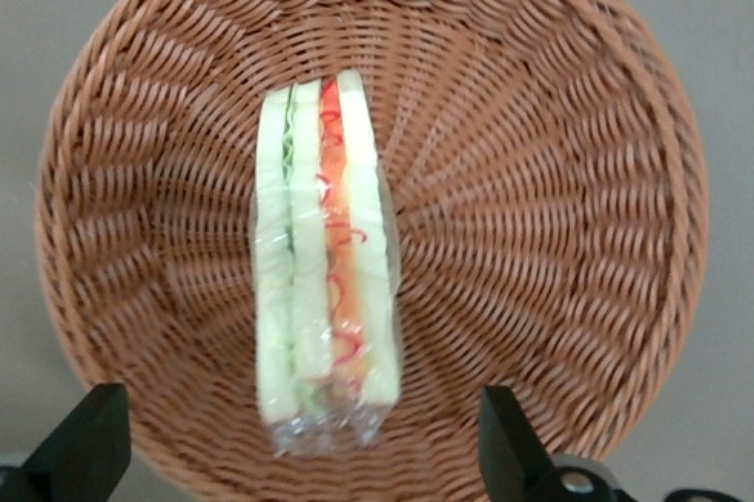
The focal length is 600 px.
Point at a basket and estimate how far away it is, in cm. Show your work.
Location: (579, 135)
Edges: (79, 375), (659, 52)
Span in the image = √((659 - 79)² + (375 - 52)²) = 664 px
Actual span ≈ 29.0 cm
Distance = focal length × actual span / span in the image = 600 × 29.0 / 664 = 26.2 cm
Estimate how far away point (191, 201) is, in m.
0.303
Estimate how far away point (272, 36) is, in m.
0.289
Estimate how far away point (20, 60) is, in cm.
30.4
